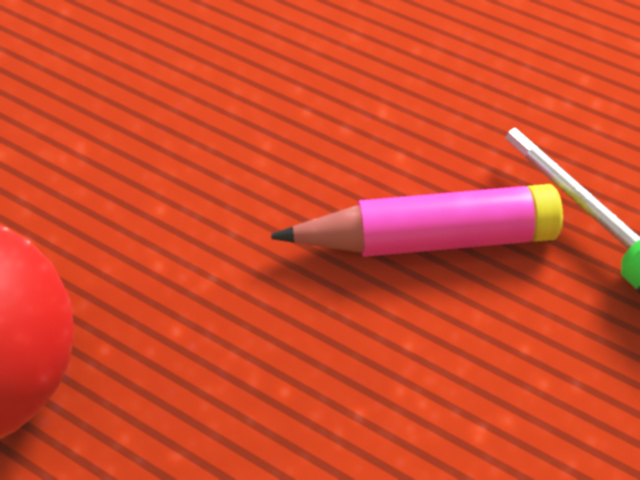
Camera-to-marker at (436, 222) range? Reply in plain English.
The marker at (436, 222) lies at roughly 26.0 cm from the camera.

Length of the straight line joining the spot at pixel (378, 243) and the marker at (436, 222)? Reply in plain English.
The distance from the spot at pixel (378, 243) to the marker at (436, 222) is 1.9 cm.

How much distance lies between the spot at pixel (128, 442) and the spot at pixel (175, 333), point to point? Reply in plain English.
Measured point to point, the spot at pixel (128, 442) and the spot at pixel (175, 333) are 3.6 cm apart.

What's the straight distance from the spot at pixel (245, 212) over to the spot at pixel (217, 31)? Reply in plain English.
Taking depth into account, the spot at pixel (245, 212) and the spot at pixel (217, 31) are 8.6 cm apart.

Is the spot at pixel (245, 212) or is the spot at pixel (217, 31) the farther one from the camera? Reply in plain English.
For the spot at pixel (245, 212) versus the spot at pixel (217, 31), the deeper object is the spot at pixel (217, 31).

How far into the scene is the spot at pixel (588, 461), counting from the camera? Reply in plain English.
The estimated depth of the spot at pixel (588, 461) from the camera is 23.7 cm.

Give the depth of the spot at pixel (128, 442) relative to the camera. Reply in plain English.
The distance from the camera to the spot at pixel (128, 442) is 24.1 cm.

